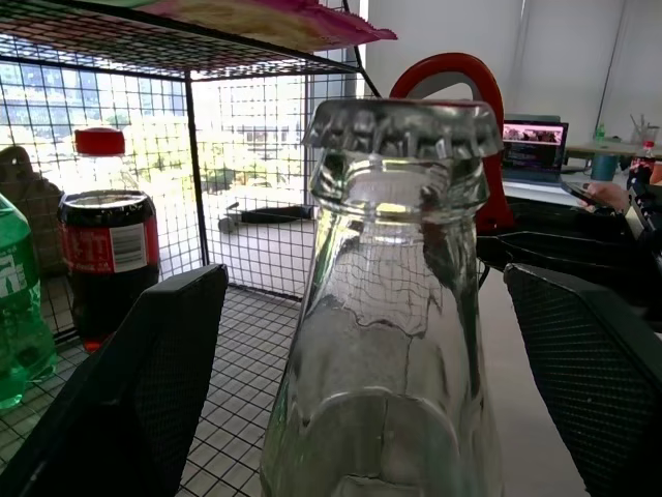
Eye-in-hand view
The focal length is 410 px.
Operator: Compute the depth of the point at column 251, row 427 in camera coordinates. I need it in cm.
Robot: 24.0 cm.
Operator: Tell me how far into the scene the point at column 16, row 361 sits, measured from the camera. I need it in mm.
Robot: 243 mm.
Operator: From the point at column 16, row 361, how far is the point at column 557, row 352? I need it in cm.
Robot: 28.9 cm.
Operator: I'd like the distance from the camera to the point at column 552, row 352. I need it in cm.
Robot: 7.9 cm.
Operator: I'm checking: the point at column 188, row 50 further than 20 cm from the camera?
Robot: Yes.
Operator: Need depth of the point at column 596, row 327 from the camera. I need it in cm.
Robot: 6.8 cm.
